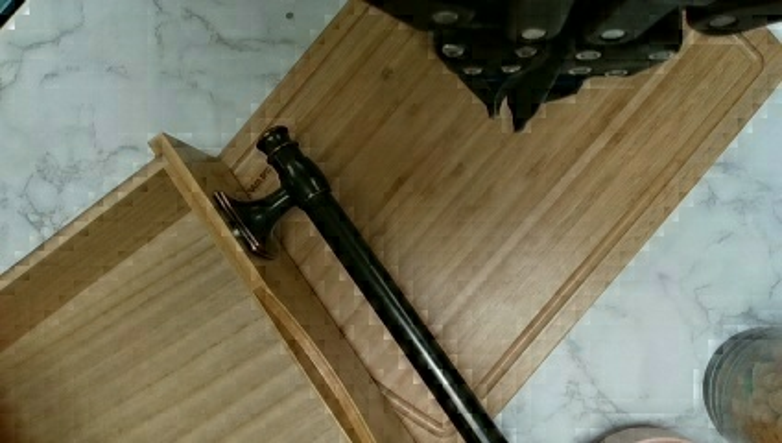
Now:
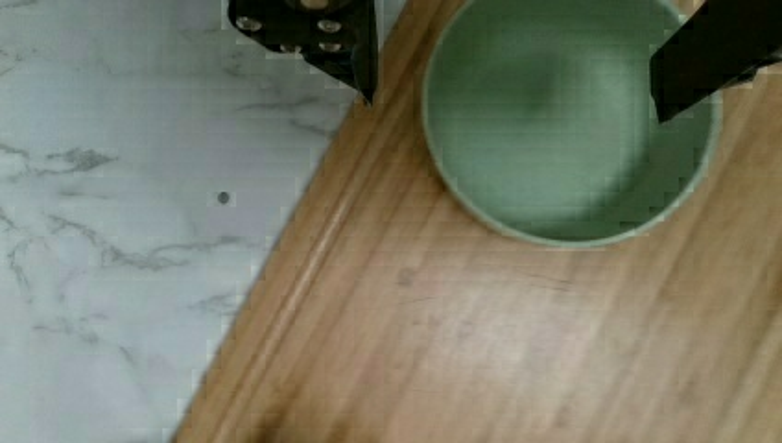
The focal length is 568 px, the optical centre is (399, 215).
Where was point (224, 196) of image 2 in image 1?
[289, 15]
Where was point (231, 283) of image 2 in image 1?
[282, 67]
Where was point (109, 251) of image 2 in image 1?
[215, 36]
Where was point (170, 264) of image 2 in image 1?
[249, 49]
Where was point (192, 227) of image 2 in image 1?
[267, 30]
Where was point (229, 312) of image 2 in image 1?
[278, 84]
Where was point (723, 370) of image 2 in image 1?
[563, 159]
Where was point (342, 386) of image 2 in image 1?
[335, 129]
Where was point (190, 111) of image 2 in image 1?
out of view
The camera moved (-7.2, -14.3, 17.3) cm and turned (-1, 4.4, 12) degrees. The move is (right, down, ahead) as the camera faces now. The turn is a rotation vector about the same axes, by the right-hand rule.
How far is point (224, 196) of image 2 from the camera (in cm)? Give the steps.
In image 1: (289, 15)
Lens distortion: small
With the camera's turn undone = (289, 15) rotated by (1, -4.4, -12) degrees = (201, 32)
Disparity in y = 32 - 196 = -164 px
Pixels from centre = 32 - 215 = -183 px
Depth = (focal length * move down - pixels from centre * move ahead) / disparity = (568 * (-14.3) - (-183) * 17.3) / (-164) = (-8122.4 - (-3165.9)) / (-164) = -4956.5 / (-164) = 30.2 cm
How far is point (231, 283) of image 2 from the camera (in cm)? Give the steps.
In image 1: (282, 67)
Lens distortion: small
With the camera's turn undone = (282, 67) rotated by (1, -4.4, -12) degrees = (205, 86)
Disparity in y = 86 - 283 = -197 px
Pixels from centre = 86 - 215 = -129 px
Depth = (focal length * move down - pixels from centre * move ahead) / disparity = (568 * (-14.3) - (-129) * 17.3) / (-197) = (-8122.4 - (-2231.7)) / (-197) = -5890.7 / (-197) = 29.9 cm
